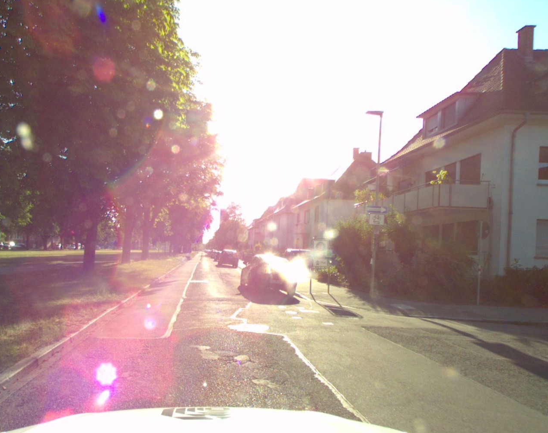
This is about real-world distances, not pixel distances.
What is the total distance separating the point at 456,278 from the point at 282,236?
151 ft

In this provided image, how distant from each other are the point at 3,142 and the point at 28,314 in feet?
11.4

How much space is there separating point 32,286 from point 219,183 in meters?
26.1

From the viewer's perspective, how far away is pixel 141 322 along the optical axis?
8.34 meters

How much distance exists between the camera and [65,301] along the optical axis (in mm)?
9397

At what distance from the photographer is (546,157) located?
733 inches

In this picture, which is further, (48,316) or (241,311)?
(241,311)

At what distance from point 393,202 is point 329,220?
2046 centimetres

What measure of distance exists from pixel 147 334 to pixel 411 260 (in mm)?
14230

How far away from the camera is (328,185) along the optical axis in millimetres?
45697

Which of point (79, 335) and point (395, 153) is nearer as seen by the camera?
point (79, 335)

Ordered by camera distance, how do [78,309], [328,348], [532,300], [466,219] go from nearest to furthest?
[328,348], [78,309], [532,300], [466,219]

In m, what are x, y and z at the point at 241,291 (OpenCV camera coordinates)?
(-1.33, 2.78, 15.55)

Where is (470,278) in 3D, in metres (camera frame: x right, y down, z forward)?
(6.65, 2.22, 16.39)

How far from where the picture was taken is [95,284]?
13555 mm

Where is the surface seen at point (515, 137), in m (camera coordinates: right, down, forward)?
(8.72, -2.83, 18.22)

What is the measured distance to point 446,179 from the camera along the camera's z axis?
18.3 meters

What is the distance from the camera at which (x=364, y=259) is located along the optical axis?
2382 centimetres

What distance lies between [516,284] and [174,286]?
39.9 ft

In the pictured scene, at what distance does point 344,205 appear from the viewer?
42859 millimetres

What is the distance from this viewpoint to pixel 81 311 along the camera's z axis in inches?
334

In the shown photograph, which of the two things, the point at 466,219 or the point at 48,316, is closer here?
the point at 48,316

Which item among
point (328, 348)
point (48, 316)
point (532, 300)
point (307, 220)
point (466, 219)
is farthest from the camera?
point (307, 220)
